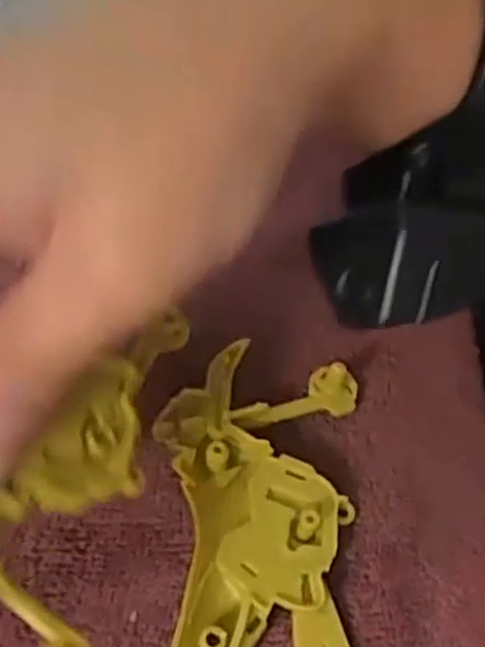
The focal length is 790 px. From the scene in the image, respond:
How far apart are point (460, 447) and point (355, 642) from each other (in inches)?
2.42

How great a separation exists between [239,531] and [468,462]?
67 millimetres

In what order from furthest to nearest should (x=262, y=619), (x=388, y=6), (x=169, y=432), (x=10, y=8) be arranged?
(x=10, y=8)
(x=169, y=432)
(x=262, y=619)
(x=388, y=6)

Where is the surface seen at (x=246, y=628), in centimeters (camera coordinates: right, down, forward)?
(0.1, 7.3, 18.6)

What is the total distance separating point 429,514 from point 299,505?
0.115 ft

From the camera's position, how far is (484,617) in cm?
19.1

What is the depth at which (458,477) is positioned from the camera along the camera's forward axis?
21.3 centimetres

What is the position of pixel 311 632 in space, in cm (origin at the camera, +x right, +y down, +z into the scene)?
(1.7, 7.5, 18.9)

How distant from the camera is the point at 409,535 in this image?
0.20 meters

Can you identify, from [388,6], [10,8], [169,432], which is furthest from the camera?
[10,8]

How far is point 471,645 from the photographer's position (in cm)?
18.8

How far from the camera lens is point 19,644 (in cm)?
19.2

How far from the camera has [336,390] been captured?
22.5 centimetres

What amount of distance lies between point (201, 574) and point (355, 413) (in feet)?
0.21

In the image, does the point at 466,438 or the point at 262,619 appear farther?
the point at 466,438

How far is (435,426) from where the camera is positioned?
0.732 feet

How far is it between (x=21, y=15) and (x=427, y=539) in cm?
29.4

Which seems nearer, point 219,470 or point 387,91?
point 387,91

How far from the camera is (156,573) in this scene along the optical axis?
20.2 centimetres

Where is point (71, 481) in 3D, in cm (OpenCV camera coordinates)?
(-3.6, 3.3, 16.6)

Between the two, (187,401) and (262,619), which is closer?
(262,619)

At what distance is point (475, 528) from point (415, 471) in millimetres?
21

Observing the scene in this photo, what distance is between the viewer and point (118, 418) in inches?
7.11
